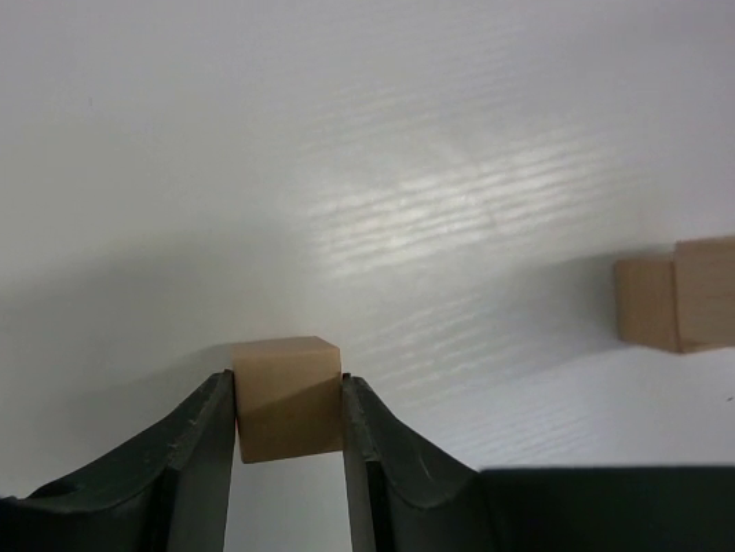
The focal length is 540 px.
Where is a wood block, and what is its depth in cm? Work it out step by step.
Location: (709, 266)
Endpoints: (710, 240), (710, 342)
Span in the image = 342 − 240 = 102 px
Physical span ≈ 2.9 cm
Distance from the camera = focal length × physical span / span in the image = 540 × 2.9 / 102 = 15.4 cm
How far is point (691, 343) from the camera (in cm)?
16.2
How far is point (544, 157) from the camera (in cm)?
18.7
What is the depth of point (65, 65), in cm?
17.4
